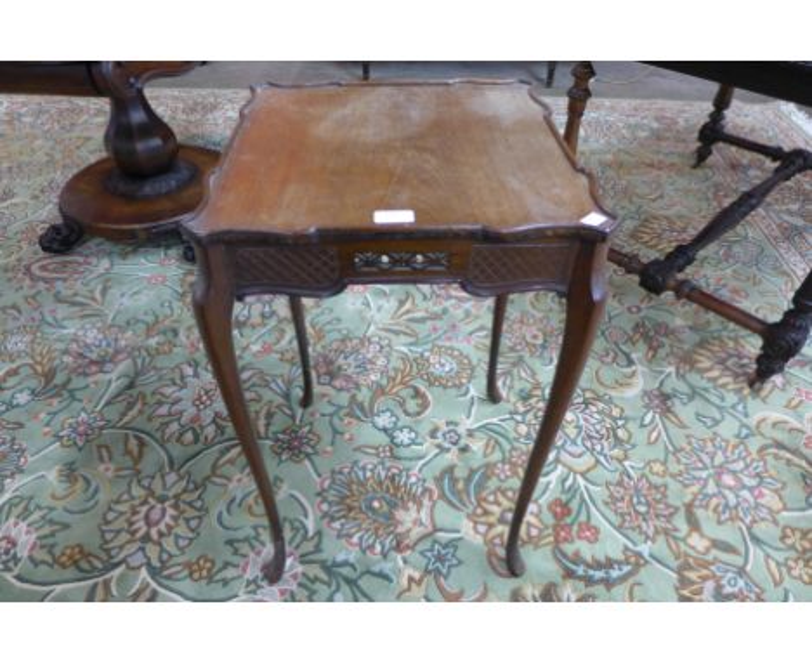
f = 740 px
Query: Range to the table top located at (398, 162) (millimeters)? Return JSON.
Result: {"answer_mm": 883}
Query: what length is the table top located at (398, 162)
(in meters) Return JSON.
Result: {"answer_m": 0.420}
